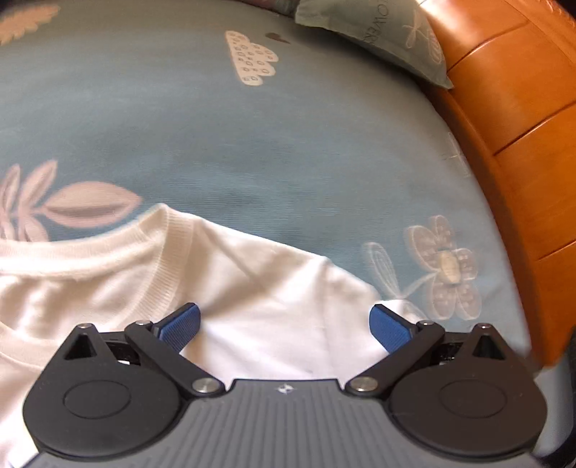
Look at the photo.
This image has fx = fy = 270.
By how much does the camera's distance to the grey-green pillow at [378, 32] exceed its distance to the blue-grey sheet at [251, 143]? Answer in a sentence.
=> The camera's distance to the grey-green pillow at [378, 32] is greater than its distance to the blue-grey sheet at [251, 143] by 16.0 centimeters.
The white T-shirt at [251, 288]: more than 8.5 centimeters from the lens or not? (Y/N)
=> Y
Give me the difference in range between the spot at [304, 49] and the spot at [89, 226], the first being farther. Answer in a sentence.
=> Seen from the camera, the spot at [304, 49] lies further off than the spot at [89, 226] by about 21.5 centimeters.
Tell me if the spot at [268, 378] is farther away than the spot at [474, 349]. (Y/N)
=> Y
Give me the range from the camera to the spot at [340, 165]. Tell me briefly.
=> The spot at [340, 165] sits 25.6 centimeters from the camera.
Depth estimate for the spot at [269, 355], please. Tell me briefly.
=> The depth of the spot at [269, 355] is 15.0 centimeters.
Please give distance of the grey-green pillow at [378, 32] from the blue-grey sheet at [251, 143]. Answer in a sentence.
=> distance from the grey-green pillow at [378, 32] to the blue-grey sheet at [251, 143] is roughly 41.1 centimeters
